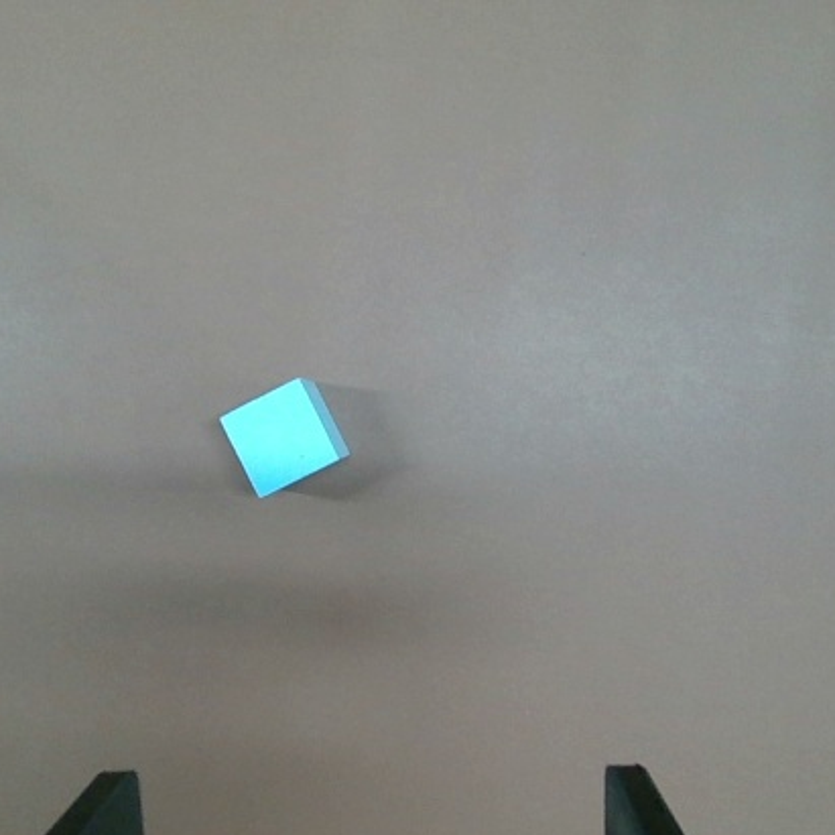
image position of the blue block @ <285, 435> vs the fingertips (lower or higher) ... higher
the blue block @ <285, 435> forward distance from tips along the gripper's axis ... 35 cm
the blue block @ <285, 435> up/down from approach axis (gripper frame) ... up by 5 cm
